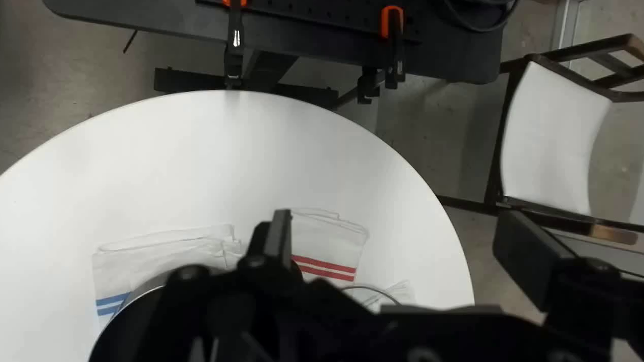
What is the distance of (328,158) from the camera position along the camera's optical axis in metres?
0.63

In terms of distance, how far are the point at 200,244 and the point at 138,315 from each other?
131 mm

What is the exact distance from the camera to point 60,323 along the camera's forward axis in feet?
1.77

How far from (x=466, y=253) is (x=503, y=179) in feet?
2.06

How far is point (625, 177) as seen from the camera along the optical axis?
2.06 meters

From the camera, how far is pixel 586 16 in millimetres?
1769

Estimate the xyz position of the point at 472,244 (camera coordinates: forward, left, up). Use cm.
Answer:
(174.8, -70.6, -30.0)

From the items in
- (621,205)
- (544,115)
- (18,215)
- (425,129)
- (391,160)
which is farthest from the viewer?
(621,205)

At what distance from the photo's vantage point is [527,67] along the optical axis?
1.21 meters

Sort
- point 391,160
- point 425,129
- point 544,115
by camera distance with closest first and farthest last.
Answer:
1. point 391,160
2. point 544,115
3. point 425,129

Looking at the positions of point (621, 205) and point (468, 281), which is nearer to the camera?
point (468, 281)

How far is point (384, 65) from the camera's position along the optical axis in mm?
525

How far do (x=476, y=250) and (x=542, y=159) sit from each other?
2.052ft

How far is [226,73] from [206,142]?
121mm

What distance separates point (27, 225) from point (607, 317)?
65.2 cm

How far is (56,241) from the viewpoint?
0.53 m

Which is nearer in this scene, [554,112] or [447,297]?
[447,297]

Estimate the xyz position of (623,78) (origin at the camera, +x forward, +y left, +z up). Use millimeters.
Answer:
(1257, -1016, 345)

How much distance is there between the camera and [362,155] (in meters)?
0.65

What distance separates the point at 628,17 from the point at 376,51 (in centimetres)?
204.7

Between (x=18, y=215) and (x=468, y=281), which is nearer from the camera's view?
(x=18, y=215)

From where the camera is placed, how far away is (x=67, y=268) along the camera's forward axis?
539mm

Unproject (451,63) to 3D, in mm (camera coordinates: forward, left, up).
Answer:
(569, -198, 180)
